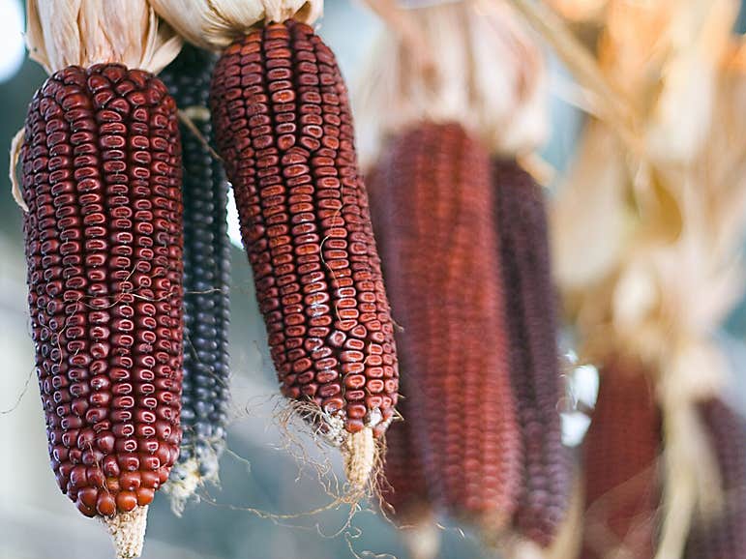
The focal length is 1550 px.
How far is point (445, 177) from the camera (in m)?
0.708
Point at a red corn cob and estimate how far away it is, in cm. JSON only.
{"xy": [106, 280], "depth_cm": 49.1}
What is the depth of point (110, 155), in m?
0.502
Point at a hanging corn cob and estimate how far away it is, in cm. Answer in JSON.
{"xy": [202, 284], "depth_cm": 53.8}
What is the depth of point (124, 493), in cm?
47.5
